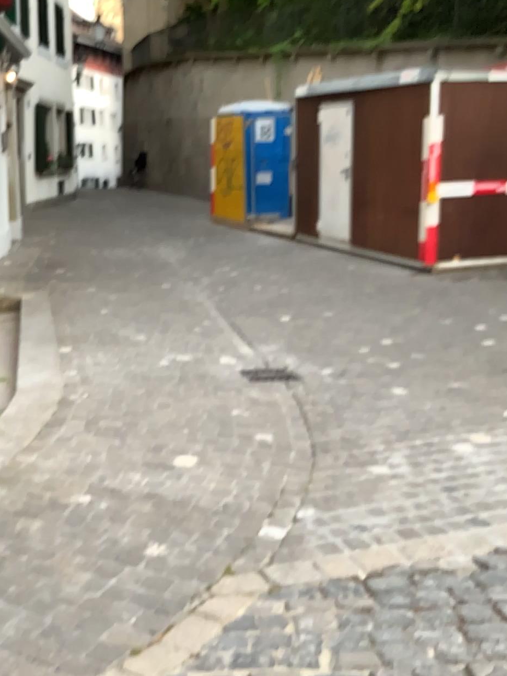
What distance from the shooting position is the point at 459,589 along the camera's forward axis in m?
3.25

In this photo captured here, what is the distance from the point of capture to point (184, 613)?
3020 mm

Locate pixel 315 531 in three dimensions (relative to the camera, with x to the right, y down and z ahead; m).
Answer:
(0.26, 0.81, 3.72)

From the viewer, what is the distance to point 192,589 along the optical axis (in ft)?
10.5

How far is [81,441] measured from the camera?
465 cm

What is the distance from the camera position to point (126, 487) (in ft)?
13.4

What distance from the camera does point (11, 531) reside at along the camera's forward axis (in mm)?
3552

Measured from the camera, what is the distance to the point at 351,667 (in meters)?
2.74

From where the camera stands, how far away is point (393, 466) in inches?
177

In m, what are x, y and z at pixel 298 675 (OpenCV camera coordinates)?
(0.14, 1.02, 2.68)

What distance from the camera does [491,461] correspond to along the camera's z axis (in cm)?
455

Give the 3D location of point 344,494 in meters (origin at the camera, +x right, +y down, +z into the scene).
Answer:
(0.42, 0.72, 4.12)
